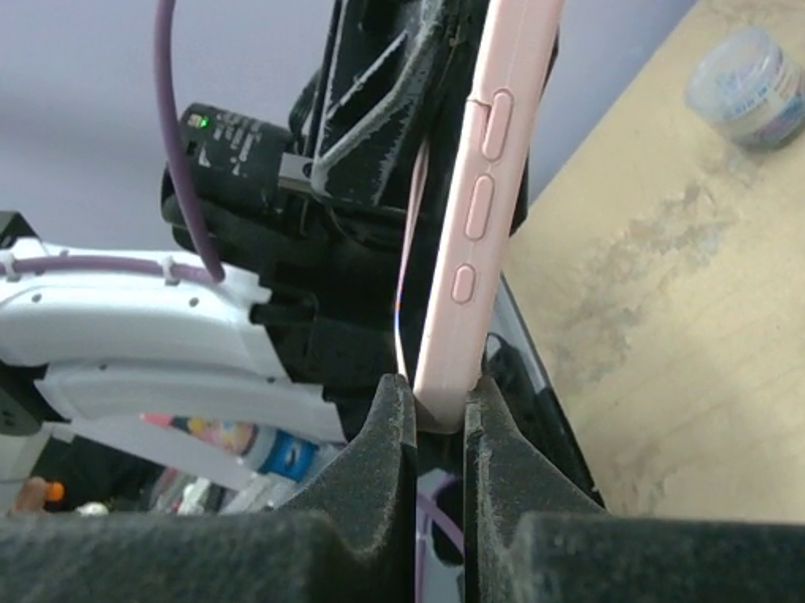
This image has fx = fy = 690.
Find the left/right offset of the phone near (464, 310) relative to the tips of the gripper. Answer in cm. right by 0.4 cm
How much approach distance remains between the fingertips and the small round container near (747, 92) (cm)? approximately 27.1 cm
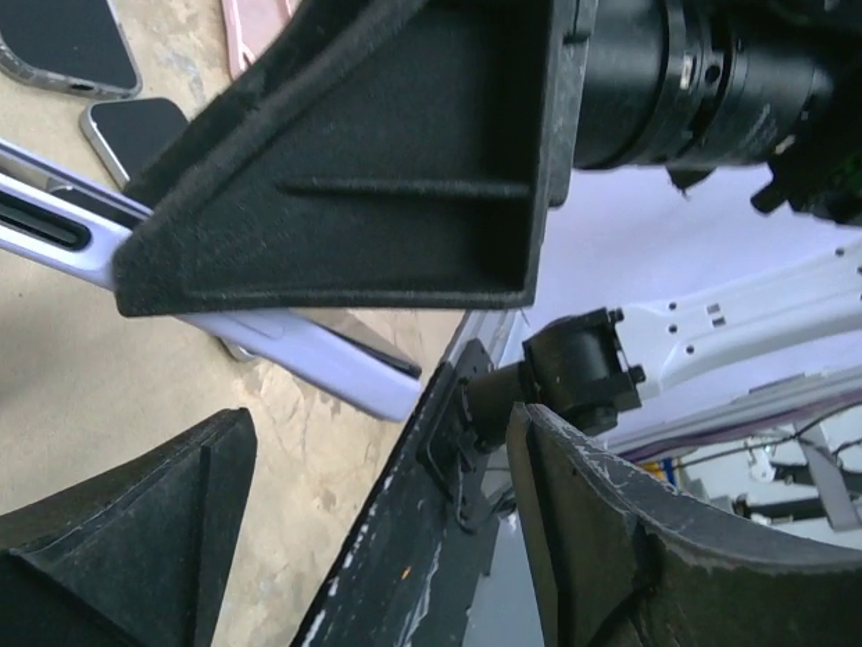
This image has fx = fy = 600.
Find the left/right offset of the bare phone near (133, 127) relative to the tips of the gripper. Answer in cm. left by 13.3 cm
How much approach distance remains between the fingertips and the bare phone near (133, 127) (cm)? approximately 19.2 cm
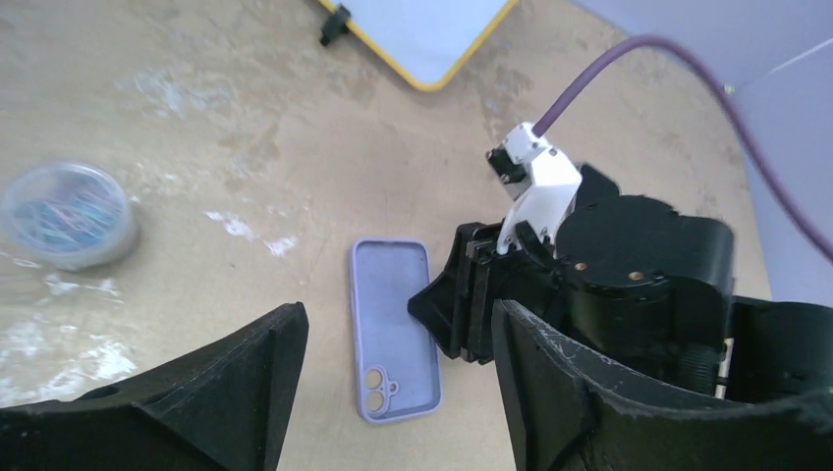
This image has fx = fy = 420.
Find the left/right offset of the lilac case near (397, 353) relative to the tips of the gripper. Answer in cm. left by 1.4 cm
How much approach distance remains between the fingertips and the lilac case (cm)? approximately 9.2 cm
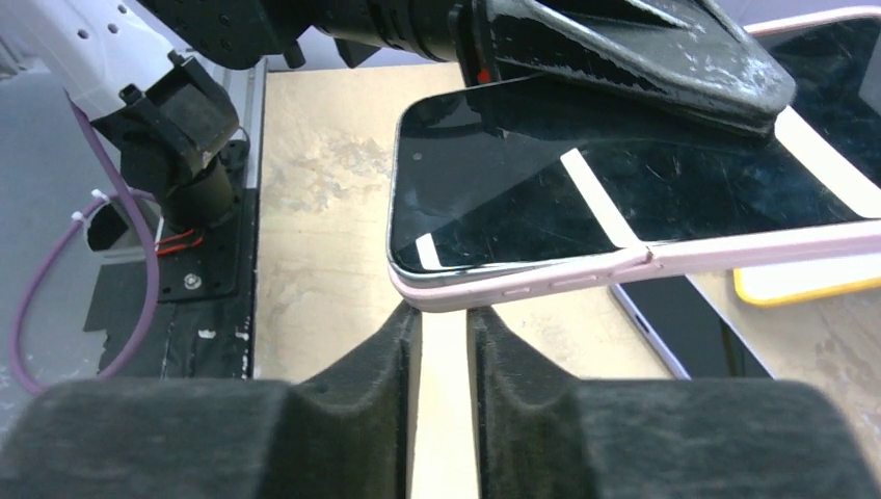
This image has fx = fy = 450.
Find the left/right offset of the pink phone case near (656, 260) relative to the tips of the gripper. Answer in cm. right by 4.9 cm
